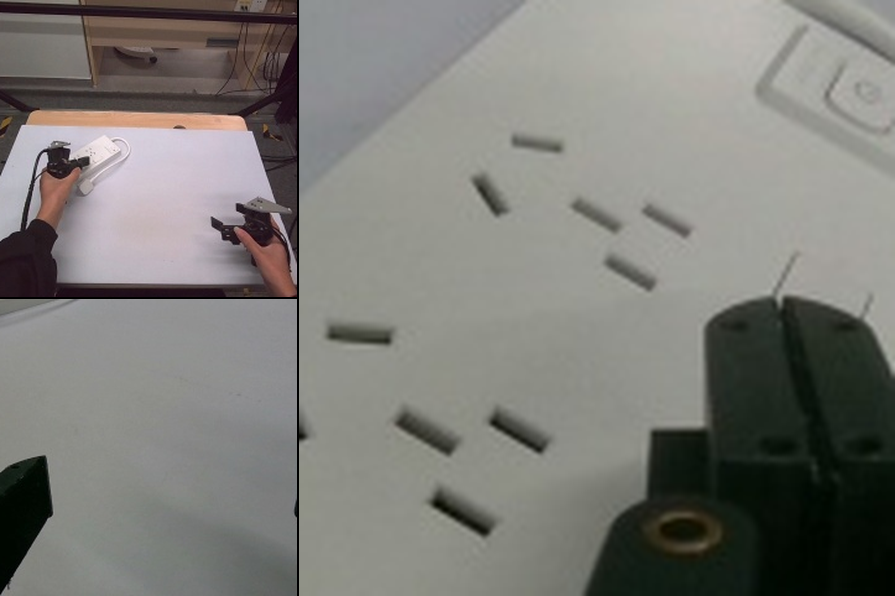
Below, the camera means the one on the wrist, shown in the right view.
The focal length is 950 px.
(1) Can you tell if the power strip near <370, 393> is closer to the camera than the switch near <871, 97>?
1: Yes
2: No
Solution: 1: Yes
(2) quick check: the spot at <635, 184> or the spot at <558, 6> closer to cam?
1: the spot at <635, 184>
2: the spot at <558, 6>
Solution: 1: the spot at <635, 184>
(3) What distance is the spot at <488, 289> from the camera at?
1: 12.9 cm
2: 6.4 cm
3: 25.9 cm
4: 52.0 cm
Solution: 1: 12.9 cm
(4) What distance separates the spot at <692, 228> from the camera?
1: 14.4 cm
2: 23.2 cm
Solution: 1: 14.4 cm
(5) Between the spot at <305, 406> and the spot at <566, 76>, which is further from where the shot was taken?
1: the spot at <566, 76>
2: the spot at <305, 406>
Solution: 1: the spot at <566, 76>
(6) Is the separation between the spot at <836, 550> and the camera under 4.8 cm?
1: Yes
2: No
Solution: 2: No
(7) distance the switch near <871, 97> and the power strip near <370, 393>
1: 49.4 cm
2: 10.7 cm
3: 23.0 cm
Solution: 2: 10.7 cm
